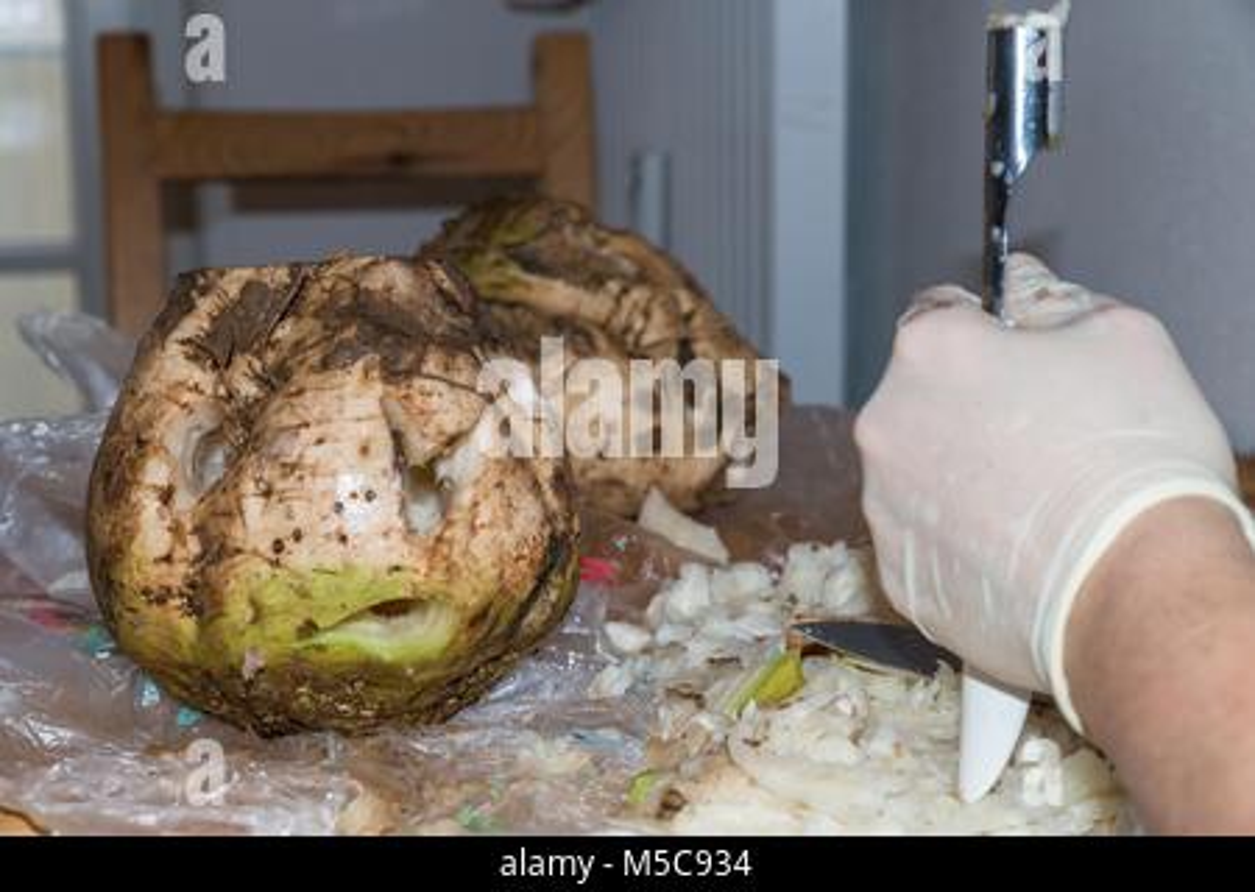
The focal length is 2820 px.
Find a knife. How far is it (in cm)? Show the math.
Pixel: (879, 645)
Edges: (793, 628), (960, 662)
Size in pixels = sqrt((960 - 793)^2 + (662 - 628)^2) = 170 px
Real size: about 5.0 cm
Distance = focal length * real size / size in pixels = 2820 * 5.0 / 170 = 82.9 cm
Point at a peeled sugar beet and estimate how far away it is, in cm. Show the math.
Pixel: (322, 500)
Edges: (188, 277), (450, 712)
Size in pixels = sqrt((450 - 188)^2 + (712 - 277)^2) = 508 px
Real size: about 14.4 cm
Distance = focal length * real size / size in pixels = 2820 * 14.4 / 508 = 79.9 cm
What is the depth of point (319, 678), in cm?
79.2
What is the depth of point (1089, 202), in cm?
111.7
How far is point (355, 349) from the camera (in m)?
0.801
